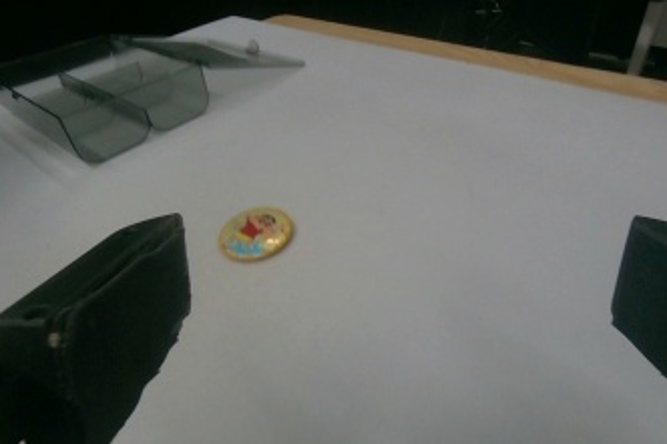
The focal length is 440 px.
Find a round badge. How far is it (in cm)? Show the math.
Location: (256, 234)
Endpoints: (221, 234), (292, 234)
Size in the image = 292 - 221 = 71 px
Physical size ≈ 4.3 cm
Distance from the camera = focal length × physical size / size in the image = 440 × 4.3 / 71 = 26.6 cm
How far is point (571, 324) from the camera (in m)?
0.201
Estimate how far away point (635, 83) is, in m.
0.421
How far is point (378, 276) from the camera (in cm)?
23.3
